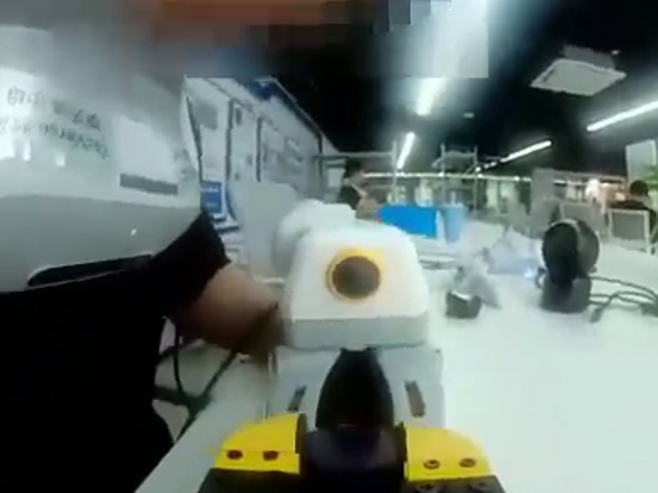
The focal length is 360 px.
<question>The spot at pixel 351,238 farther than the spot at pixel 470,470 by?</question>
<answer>The spot at pixel 351,238 is 103 mm farther back.</answer>
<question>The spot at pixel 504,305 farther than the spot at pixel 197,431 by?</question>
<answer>The spot at pixel 504,305 is 283 mm farther back.</answer>
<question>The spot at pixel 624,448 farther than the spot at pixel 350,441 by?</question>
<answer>The spot at pixel 624,448 is 55 mm farther back.</answer>
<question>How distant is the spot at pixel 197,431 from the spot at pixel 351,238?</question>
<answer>Approximately 178 mm.</answer>
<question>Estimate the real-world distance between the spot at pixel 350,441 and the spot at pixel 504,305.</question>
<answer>They're about 488 mm apart.</answer>
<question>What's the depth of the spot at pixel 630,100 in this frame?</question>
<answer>Looks like 2937 mm.</answer>
